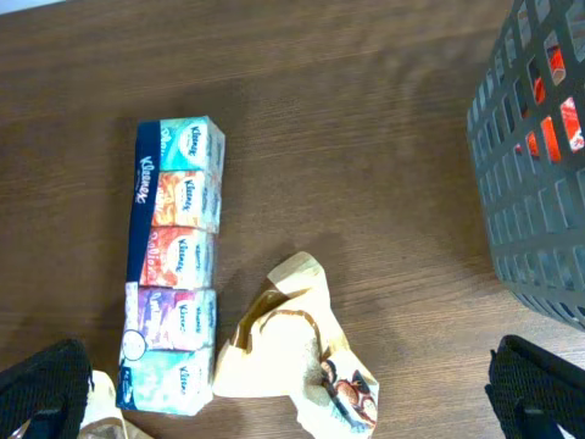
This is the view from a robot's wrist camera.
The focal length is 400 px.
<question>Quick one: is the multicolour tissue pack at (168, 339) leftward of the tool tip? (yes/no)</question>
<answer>Yes</answer>
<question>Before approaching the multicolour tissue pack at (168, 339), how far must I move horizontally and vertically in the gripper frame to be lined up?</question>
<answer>11.5 cm to the left and 17.2 cm down</answer>
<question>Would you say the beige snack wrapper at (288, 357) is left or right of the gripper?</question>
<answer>Left</answer>
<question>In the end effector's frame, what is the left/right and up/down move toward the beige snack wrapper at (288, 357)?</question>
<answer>1.1 cm to the left and 19.4 cm down</answer>
